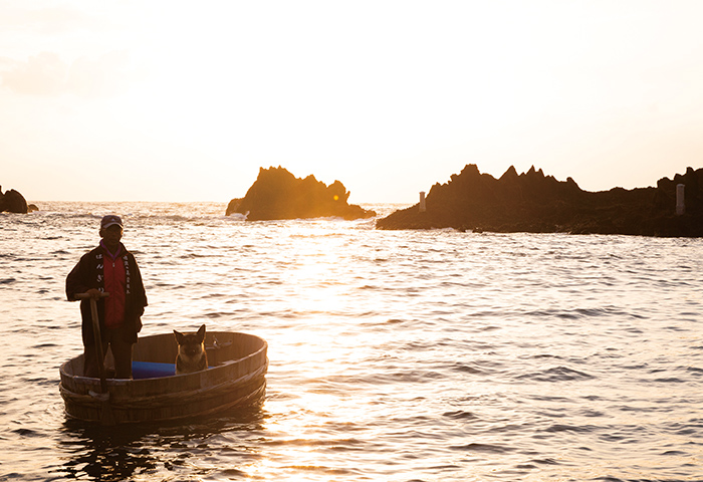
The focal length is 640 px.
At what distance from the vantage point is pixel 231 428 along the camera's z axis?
8.98m

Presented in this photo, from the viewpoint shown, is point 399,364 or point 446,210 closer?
point 399,364

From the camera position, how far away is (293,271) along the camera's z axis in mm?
31281

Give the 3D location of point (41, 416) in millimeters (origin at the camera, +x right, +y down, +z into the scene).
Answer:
(-4565, 2582, 9414)

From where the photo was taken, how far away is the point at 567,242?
151 feet

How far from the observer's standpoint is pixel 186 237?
190 feet

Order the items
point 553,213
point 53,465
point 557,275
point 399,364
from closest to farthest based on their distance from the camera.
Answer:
point 53,465, point 399,364, point 557,275, point 553,213

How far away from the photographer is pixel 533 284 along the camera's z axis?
1005 inches

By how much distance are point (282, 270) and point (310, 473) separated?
24678mm

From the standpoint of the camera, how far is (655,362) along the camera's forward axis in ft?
41.0

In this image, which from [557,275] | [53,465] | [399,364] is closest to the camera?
[53,465]

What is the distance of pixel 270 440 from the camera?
844 centimetres

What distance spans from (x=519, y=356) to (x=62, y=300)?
1468 centimetres

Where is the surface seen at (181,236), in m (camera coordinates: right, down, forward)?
(-15.76, -0.42, 59.16)

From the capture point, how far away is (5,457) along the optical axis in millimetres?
7836

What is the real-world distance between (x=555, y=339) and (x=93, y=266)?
1046 cm

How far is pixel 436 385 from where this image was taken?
1111 centimetres

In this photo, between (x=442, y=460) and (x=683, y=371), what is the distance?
6462 millimetres

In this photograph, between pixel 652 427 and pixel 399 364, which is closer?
pixel 652 427

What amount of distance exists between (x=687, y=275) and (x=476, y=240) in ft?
80.5

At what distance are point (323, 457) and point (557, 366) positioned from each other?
248 inches

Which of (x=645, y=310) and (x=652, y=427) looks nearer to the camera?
(x=652, y=427)

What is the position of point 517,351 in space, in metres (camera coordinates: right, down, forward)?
(3.56, 2.38, 13.69)
